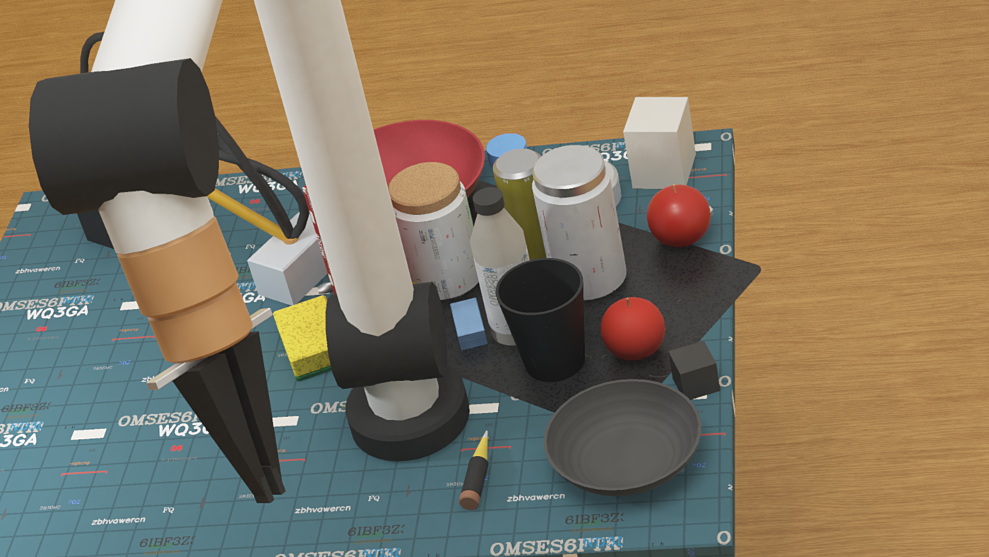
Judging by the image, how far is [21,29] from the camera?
414.6 cm

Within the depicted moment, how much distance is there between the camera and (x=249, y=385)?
1.339m

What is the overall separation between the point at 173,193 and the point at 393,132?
1.013 metres

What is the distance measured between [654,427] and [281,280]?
1.564 feet

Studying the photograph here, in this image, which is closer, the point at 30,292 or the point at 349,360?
the point at 349,360

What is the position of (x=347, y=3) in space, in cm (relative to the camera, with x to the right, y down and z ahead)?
(-30.3, -56.8, 398.0)

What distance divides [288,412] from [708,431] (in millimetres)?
438

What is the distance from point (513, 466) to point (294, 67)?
46.0 cm

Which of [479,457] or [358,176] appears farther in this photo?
[479,457]

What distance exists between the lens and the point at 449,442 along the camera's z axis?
1894mm

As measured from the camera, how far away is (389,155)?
2.273m

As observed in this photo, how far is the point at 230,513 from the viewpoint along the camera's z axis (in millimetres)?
1879

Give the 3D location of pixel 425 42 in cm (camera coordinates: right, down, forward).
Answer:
(-13.6, -46.6, 380.5)

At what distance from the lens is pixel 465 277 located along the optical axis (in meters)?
2.064

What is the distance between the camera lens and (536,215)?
2037 mm

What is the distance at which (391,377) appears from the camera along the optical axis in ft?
6.050

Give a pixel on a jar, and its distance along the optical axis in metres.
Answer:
[580, 216], 1.960 metres

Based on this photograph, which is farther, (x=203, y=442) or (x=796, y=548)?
(x=796, y=548)
